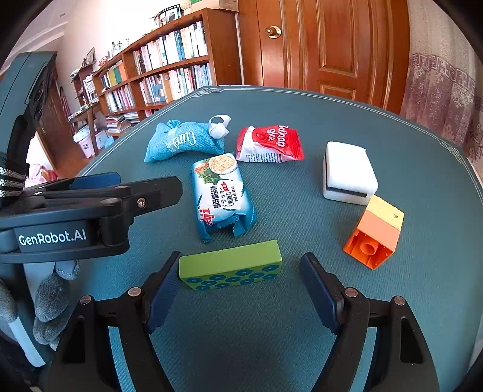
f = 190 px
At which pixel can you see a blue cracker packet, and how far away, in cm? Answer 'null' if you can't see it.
(222, 193), 14.4 centimetres
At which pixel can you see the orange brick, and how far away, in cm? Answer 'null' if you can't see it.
(374, 232), 9.5 centimetres
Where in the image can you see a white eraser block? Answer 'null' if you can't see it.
(347, 172)
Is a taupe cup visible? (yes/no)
no
